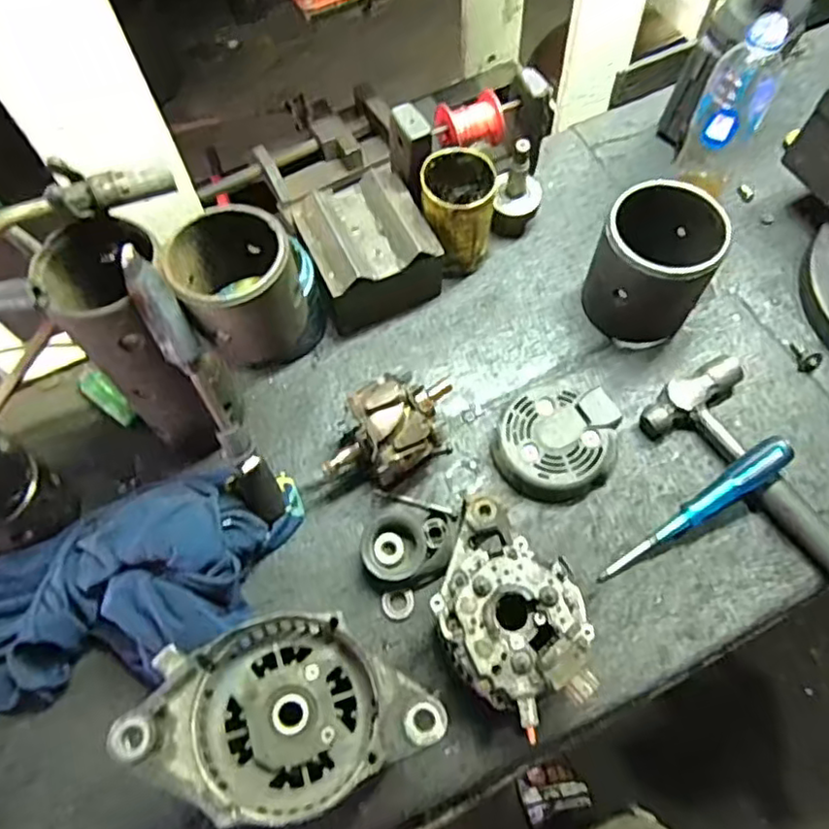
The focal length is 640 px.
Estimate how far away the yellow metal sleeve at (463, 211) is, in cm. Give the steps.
Endpoints: (457, 146), (464, 276)
Real size ~ 13.7 cm
Size in pixels = sqrt((464 - 457)**2 + (276 - 146)**2) = 130 px
Distance from the camera = focal length * real size / size in pixels = 640 * 13.7 / 130 = 67.4 cm
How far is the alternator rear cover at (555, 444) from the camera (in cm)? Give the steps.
Endpoints: (490, 444), (616, 444)
Real size ~ 12.1 cm
Size in pixels = 616 - 490 = 126 px
Distance from the camera = focal length * real size / size in pixels = 640 * 12.1 / 126 = 61.5 cm
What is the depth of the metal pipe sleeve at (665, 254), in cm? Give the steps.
Endpoints: (696, 186), (604, 336)
Real size ~ 17.2 cm
Size in pixels = sqrt((696 - 604)**2 + (336 - 186)**2) = 176 px
Distance from the camera = focal length * real size / size in pixels = 640 * 17.2 / 176 = 62.5 cm
